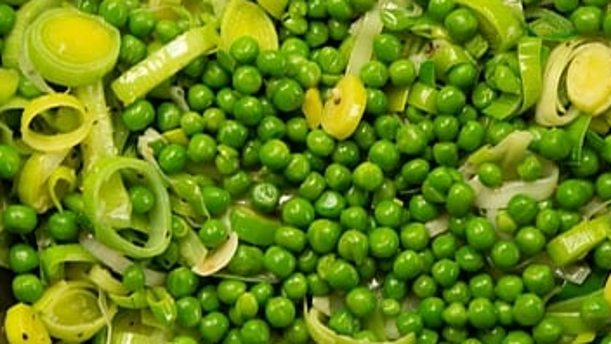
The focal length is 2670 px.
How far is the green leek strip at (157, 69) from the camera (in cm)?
81.9
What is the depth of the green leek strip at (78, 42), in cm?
81.6
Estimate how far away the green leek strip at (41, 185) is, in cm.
81.4
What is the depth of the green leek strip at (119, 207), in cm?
81.5
